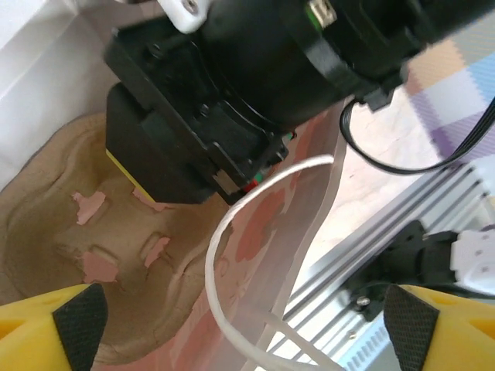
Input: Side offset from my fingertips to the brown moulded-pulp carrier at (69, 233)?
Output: Left 0.09 m
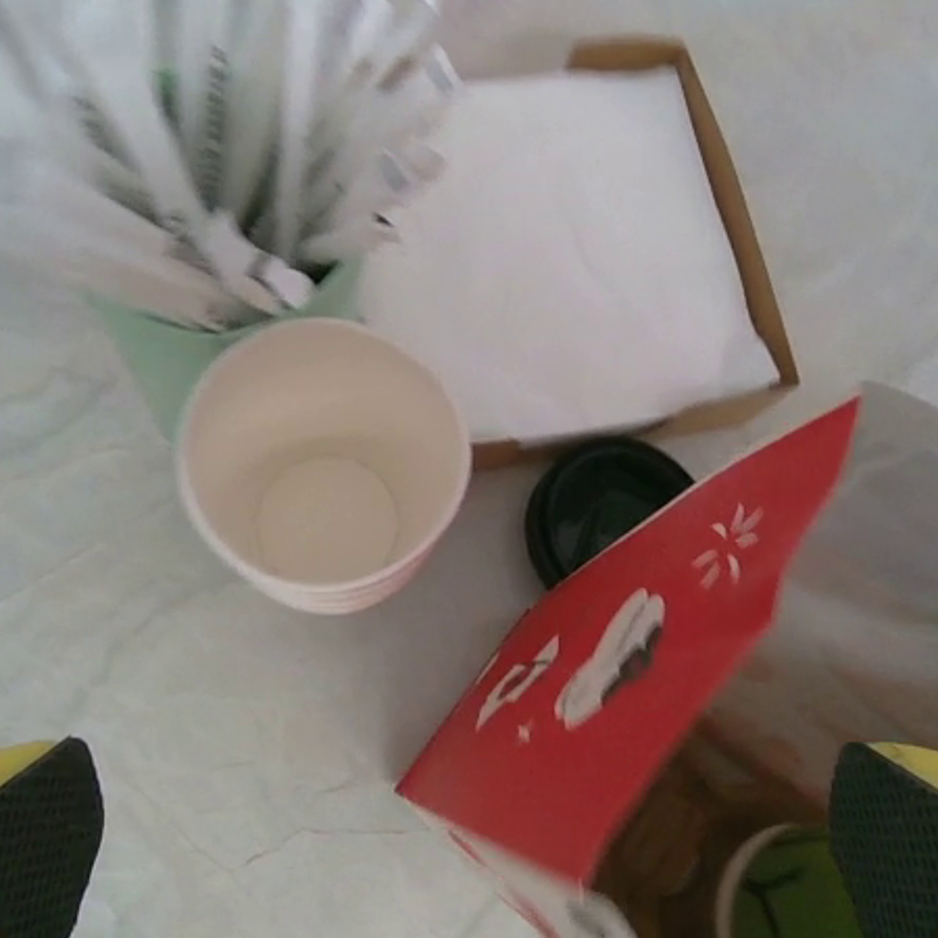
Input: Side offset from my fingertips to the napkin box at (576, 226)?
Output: Right 0.06 m
